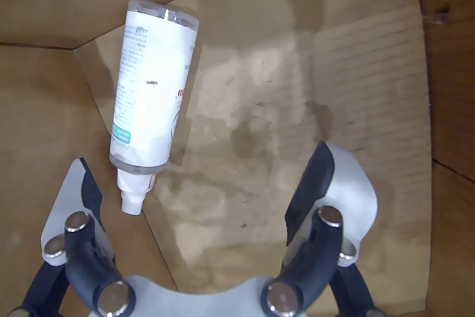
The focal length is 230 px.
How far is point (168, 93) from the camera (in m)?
0.14
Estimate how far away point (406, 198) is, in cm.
15.0
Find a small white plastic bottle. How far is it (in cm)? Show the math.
Position in the image: (152, 90)
Endpoints: (115, 103), (179, 114)
Size in pixels = √((179 - 115)² + (114 - 103)²) = 65 px
Physical size ≈ 4.1 cm
Depth = focal length · physical size / size in pixels = 230 · 4.1 / 65 = 14.5 cm
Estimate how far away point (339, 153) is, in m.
0.09
